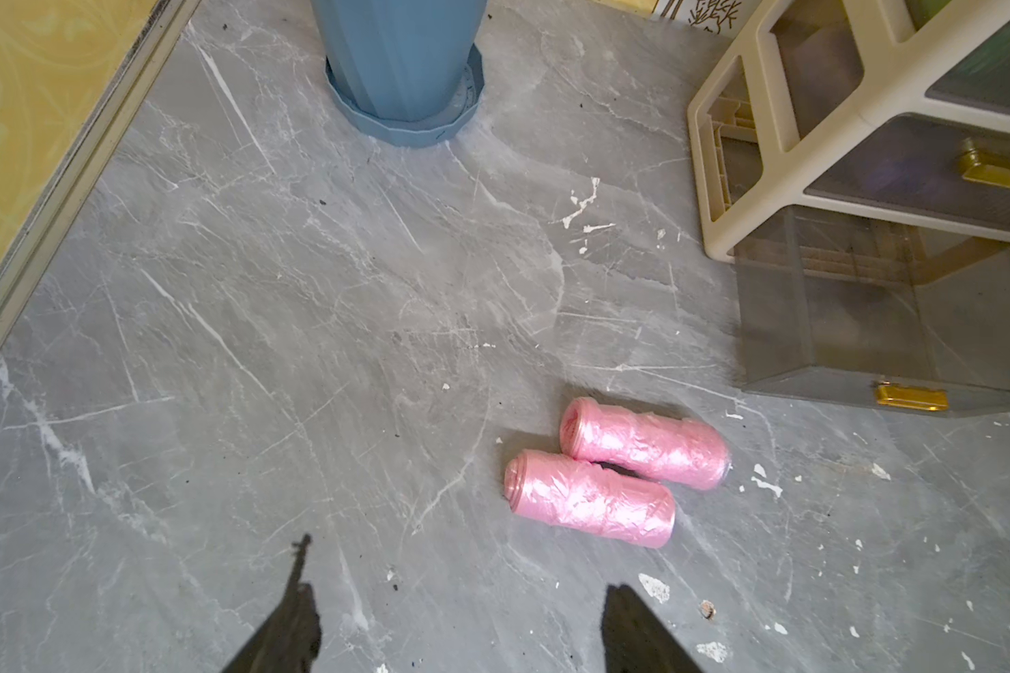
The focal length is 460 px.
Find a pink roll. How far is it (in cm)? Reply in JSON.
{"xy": [567, 493], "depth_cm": 27.2}
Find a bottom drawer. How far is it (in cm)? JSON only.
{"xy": [885, 314], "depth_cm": 39.1}
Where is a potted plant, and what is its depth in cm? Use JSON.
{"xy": [398, 7], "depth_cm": 27.5}
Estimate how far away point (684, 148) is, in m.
0.423
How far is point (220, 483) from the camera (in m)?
0.276
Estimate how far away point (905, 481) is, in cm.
34.4
